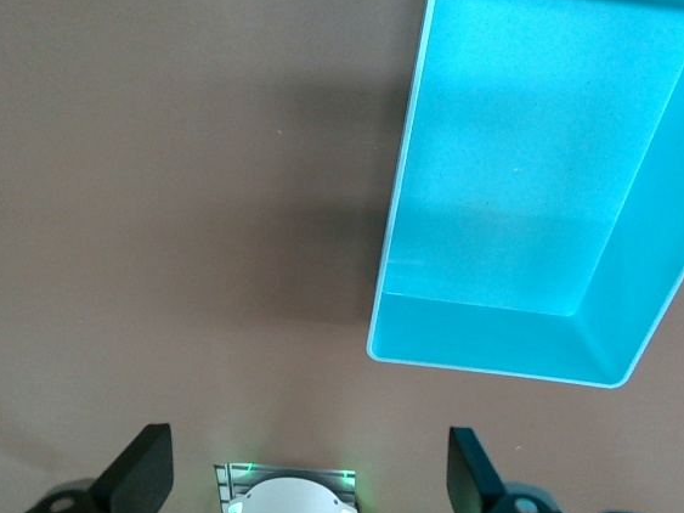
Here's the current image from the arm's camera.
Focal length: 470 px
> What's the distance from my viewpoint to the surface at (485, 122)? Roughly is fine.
It's 42 cm away.
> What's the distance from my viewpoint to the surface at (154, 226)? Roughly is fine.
It's 48 cm away.
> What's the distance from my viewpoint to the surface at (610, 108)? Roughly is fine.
It's 41 cm away.
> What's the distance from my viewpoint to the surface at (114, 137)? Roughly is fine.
It's 44 cm away.
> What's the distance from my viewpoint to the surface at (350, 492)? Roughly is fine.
It's 67 cm away.
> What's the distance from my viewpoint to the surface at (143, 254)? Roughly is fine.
It's 50 cm away.
